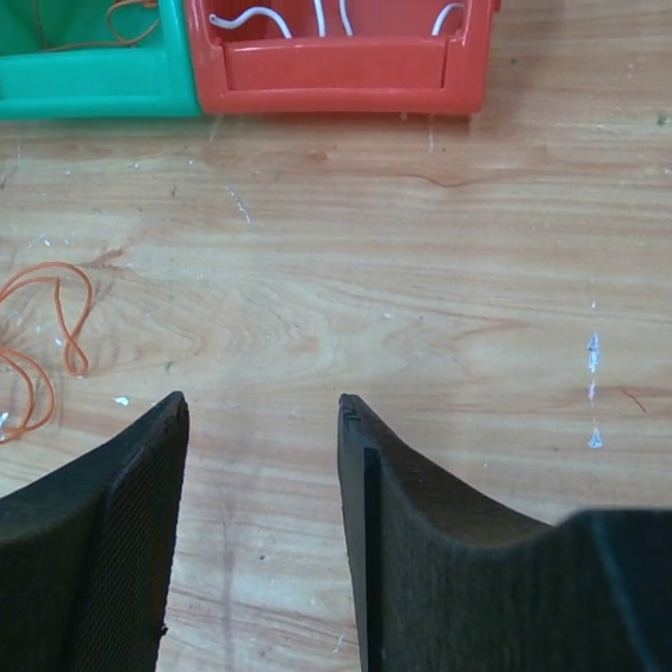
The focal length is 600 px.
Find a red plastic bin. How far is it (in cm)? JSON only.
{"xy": [391, 69], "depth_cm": 23.7}
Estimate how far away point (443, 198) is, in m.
0.256
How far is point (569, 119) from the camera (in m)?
0.253
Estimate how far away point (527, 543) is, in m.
0.039
